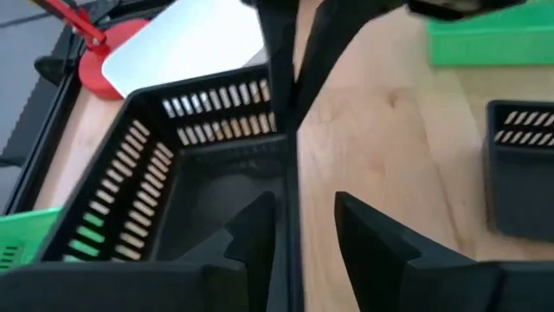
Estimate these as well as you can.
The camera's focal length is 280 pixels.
(1) Has pixel (232, 226) got more than 11 centimeters of space between it and the camera? Answer yes or no.
Solution: No
(2) Let me know the depth of pixel (136, 289). Give it in centimetres. Reply in plain English.
Solution: 3.6 centimeters from the camera.
(3) Depth estimate for pixel (281, 126), please. Give it in centimetres. Reply in plain English.
Solution: 15.6 centimeters.
(4) depth of pixel (223, 236)
Give it in centimetres. Reply in plain English.
Solution: It's roughly 7.0 centimeters from the lens.
(5) I want to know how far pixel (255, 155) is from the camera. Give it in centimetres. Reply in plain English.
Solution: Looks like 19.6 centimeters.
